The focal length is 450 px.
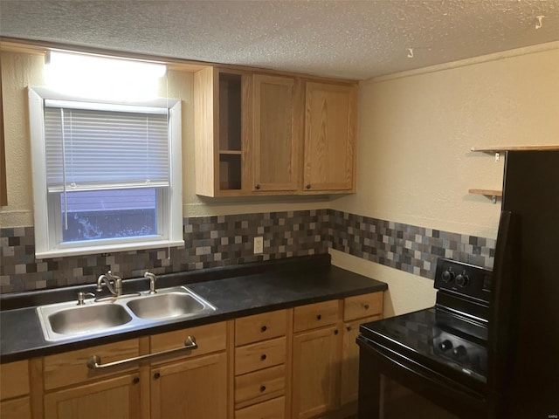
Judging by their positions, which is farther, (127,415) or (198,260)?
(198,260)

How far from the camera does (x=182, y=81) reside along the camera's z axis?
101 inches

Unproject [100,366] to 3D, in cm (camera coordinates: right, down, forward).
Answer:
(-74, 65, 187)

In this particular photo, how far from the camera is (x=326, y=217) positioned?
316 cm

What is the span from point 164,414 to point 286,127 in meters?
1.64

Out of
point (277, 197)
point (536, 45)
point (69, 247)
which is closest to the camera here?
point (536, 45)

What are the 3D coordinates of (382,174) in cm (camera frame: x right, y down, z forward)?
(62, -21, 274)

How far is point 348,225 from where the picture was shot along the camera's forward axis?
3.01 metres

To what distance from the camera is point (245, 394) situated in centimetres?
229

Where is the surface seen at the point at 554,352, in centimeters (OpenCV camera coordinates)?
(73, 38, 121)

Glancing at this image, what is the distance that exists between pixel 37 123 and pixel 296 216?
1.61m

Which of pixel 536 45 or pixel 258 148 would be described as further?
pixel 258 148

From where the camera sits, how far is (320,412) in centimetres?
256

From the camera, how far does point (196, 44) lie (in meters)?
1.96

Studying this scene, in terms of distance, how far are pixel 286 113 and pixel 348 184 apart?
62 centimetres

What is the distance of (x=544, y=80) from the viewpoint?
190cm

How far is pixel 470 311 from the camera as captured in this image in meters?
2.16

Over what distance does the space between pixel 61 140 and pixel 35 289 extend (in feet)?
2.46

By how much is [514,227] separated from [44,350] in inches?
67.6

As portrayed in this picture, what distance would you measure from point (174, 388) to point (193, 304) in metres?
0.45

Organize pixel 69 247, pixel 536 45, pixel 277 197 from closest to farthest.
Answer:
pixel 536 45, pixel 69 247, pixel 277 197

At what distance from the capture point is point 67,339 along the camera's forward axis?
182 cm

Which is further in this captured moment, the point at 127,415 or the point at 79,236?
the point at 79,236
